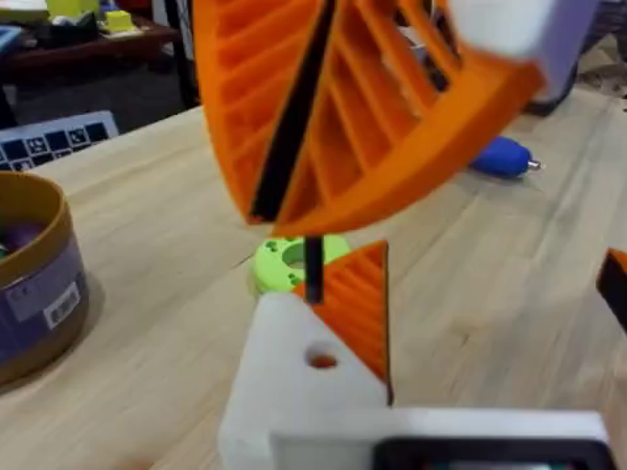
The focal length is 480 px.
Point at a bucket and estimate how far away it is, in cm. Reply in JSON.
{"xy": [22, 313], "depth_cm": 29.8}
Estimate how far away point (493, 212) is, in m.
0.538
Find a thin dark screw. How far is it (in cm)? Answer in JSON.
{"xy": [311, 266], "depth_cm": 12.1}
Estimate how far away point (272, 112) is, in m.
0.125
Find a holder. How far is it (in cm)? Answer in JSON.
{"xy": [272, 269], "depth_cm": 40.5}
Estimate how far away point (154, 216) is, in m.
0.492
